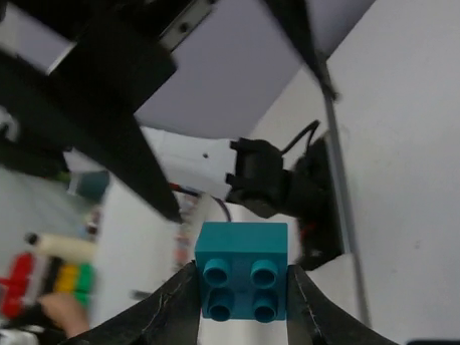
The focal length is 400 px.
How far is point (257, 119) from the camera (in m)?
0.842
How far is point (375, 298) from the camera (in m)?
0.440
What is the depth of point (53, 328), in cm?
105.8
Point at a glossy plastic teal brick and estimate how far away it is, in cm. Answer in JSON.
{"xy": [242, 257], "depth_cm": 13.2}
